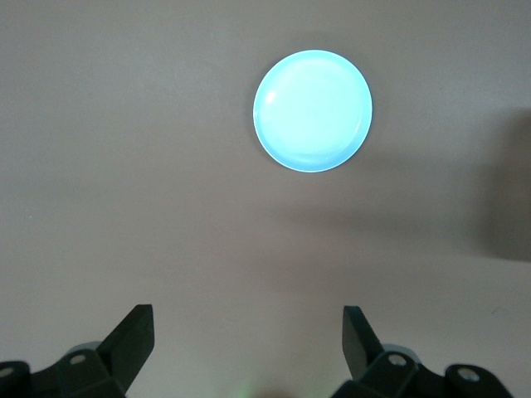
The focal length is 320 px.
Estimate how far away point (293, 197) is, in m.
0.560
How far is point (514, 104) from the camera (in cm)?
50.3
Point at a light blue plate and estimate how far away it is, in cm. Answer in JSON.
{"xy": [312, 111], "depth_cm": 51.7}
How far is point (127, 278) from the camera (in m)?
0.617
